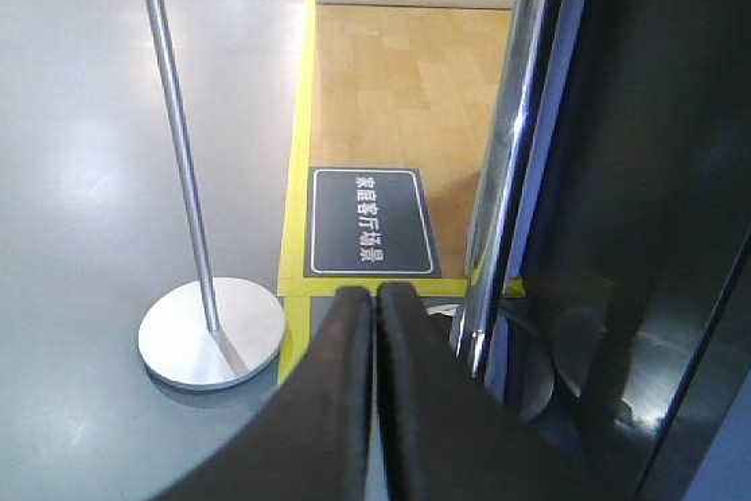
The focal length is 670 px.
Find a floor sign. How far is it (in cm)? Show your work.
Location: (370, 222)
Edge pixels: (310, 221), (429, 223)
Size in pixels = sqrt((429 - 310)**2 + (223 - 221)**2) = 119 px
True size ~ 29.3 cm
Depth = focal length * true size / size in pixels = 670 * 29.3 / 119 = 165.0 cm
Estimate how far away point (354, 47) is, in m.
2.61
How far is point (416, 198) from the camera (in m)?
1.74
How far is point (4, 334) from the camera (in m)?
1.30
